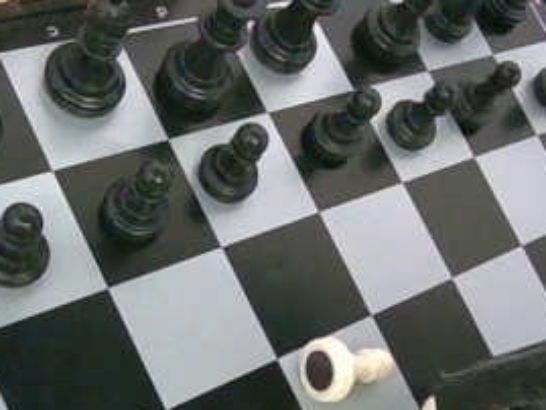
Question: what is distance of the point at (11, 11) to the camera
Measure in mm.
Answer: 210mm

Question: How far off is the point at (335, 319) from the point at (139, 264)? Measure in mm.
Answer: 53mm

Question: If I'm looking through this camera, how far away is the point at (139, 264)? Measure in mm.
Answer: 192mm

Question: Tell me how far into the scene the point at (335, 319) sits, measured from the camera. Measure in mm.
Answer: 207mm

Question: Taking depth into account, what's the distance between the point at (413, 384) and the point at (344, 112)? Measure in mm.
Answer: 77mm

